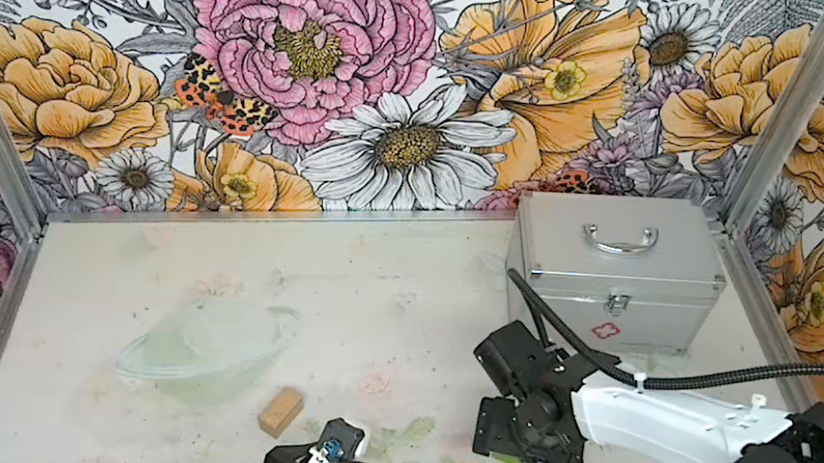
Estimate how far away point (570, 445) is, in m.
0.840
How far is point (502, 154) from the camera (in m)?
1.181
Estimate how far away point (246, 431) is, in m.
0.989
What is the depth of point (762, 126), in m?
1.148
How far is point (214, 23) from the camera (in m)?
1.007
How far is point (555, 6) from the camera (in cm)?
99.4
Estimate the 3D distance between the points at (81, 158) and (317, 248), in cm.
40.6
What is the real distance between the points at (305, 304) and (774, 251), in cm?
75.1
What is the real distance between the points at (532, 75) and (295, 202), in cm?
43.8
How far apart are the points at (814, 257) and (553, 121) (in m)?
0.429
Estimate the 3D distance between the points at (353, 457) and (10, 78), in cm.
78.5
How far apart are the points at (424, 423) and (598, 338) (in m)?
0.281
